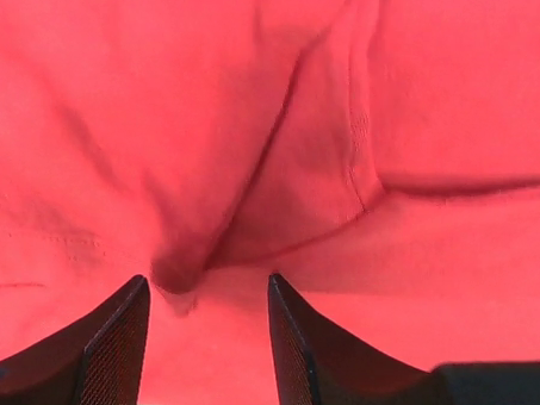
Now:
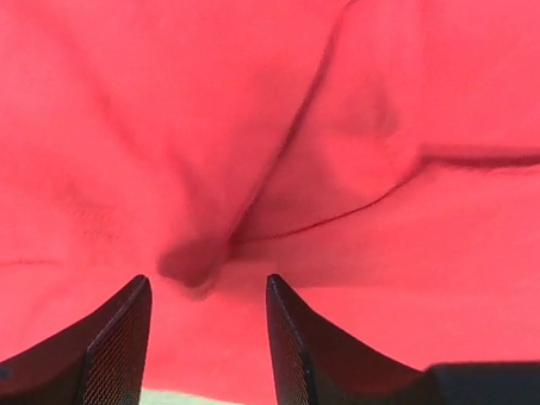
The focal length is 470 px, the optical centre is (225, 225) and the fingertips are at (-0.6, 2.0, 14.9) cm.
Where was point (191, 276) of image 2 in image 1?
[172, 296]
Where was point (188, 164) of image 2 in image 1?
[165, 193]
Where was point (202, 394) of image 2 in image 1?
out of view
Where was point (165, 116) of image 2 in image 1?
[140, 148]
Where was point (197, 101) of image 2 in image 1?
[170, 135]
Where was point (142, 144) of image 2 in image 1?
[120, 175]
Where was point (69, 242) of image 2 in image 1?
[54, 266]
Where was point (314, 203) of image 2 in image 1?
[284, 229]
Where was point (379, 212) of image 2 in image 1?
[347, 237]
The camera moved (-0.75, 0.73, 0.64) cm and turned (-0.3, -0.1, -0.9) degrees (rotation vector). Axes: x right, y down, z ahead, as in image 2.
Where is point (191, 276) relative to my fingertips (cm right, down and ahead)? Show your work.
Same point in image 1: (172, 296)
Lens distortion: small
With the camera's turn undone = (172, 296) rotated by (0.3, 0.1, 0.9) degrees = (172, 293)
Disparity in x = 172 - 191 = -19 px
Pixels from centre = 172 - 225 = -53 px
Depth = (focal length * move right - pixels from centre * move ahead) / disparity = (470 * (-0.75) - (-53) * 0.64) / (-19) = (-352.5 - (-33.92)) / (-19) = -318.58 / (-19) = 16.8 cm
Right of the camera = (x - centre x) * depth / focal length = (191 - 225) * 16.8 / 470 = -1.2 cm
Down from the camera = (y - centre y) * depth / focal length = (276 - 225) * 16.8 / 470 = 1.8 cm
Offset = (right, down, depth) - fingertips = (-1.2, 1.8, 16.8) - (-0.6, 2.0, 14.9) = (-0.6, -0.2, 1.9) cm
Between the fingers? maybe
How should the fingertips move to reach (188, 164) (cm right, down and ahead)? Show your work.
Same point in image 1: (165, 193)
Lens distortion: small
With the camera's turn undone = (165, 193) rotated by (0.3, 0.1, 0.9) degrees = (166, 190)
Disparity in y = 190 - 164 = 26 px
Pixels from centre = 190 - 225 = -35 px
Depth = (focal length * move down - pixels from centre * move ahead) / disparity = (470 * 0.73 - (-35) * 0.64) / 26 = (343.1 - (-22.4)) / 26 = 365.5 / 26 = 14.1 cm
Right of the camera = (x - centre x) * depth / focal length = (188 - 225) * 14.1 / 470 = -1.1 cm
Down from the camera = (y - centre y) * depth / focal length = (164 - 225) * 14.1 / 470 = -1.8 cm
Offset = (right, down, depth) - fingertips = (-1.1, -1.8, 14.1) - (-0.6, 2.0, 14.9) = (-0.5, -3.8, -0.8) cm
Between the fingers? no
